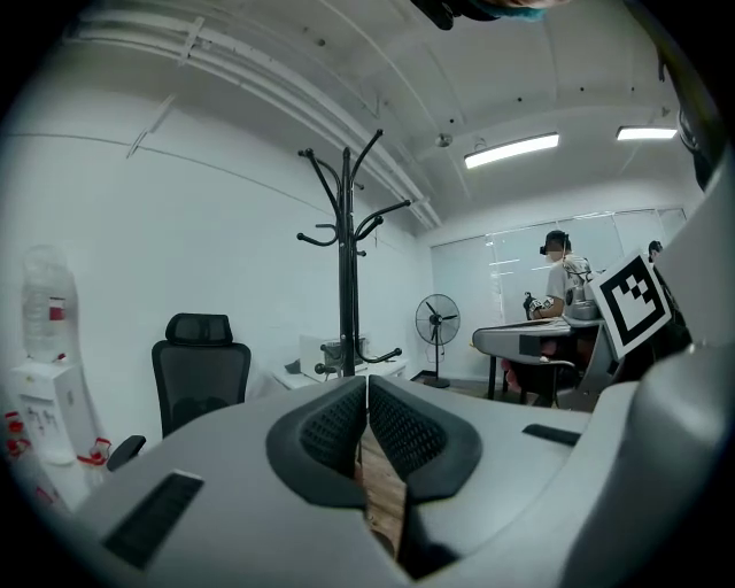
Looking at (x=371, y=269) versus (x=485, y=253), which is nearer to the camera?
(x=371, y=269)

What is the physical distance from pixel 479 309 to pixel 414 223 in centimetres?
212.1

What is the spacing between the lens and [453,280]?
9.414ft

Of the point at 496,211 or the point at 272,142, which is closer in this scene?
the point at 272,142

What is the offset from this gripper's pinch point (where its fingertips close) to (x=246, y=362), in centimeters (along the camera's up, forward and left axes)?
(-32.9, 68.9, 66.1)

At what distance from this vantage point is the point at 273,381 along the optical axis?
1113 millimetres

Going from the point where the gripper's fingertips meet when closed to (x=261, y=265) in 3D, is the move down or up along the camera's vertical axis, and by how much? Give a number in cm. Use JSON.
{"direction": "up", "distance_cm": 24.4}

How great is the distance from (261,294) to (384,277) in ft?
5.157

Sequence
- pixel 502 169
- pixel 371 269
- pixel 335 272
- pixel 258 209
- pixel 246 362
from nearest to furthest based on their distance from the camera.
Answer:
pixel 246 362 < pixel 258 209 < pixel 335 272 < pixel 371 269 < pixel 502 169

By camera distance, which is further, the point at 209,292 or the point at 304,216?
the point at 304,216

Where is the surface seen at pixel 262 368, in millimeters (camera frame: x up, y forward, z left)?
(-539, 1069, 737)

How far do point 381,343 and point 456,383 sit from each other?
1526 mm

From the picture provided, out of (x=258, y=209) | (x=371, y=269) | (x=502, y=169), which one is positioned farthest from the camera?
(x=502, y=169)

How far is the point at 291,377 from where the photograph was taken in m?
1.044

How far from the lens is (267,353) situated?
110.9 centimetres

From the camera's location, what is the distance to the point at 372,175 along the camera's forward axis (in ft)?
6.064

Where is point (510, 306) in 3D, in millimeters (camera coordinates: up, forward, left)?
(-218, 2260, -2237)

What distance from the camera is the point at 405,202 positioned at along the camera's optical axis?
530 millimetres

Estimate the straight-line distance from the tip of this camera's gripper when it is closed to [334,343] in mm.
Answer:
943

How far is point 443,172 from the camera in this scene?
2785 mm

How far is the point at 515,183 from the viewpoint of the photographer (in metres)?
2.250

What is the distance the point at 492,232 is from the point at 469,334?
1.784m

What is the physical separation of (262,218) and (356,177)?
1585mm

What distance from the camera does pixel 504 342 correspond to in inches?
5.73

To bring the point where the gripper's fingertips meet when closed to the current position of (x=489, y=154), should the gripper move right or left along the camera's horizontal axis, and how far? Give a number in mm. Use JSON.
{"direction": "right", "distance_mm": 1458}

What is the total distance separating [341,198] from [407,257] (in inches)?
102.06

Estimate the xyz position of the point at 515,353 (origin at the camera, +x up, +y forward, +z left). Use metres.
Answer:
(-0.060, 0.134, -0.144)
